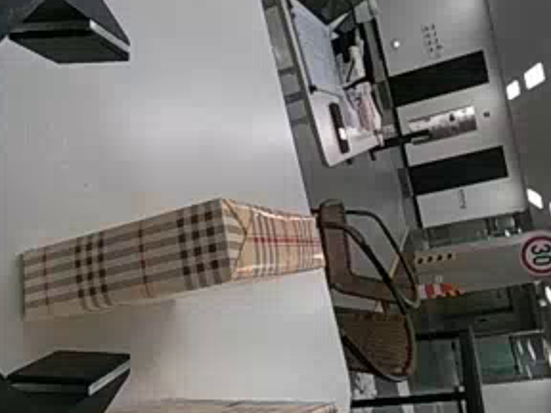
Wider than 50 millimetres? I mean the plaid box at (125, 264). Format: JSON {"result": false}
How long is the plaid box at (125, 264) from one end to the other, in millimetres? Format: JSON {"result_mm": 134}
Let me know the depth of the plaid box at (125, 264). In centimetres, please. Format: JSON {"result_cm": 15.9}
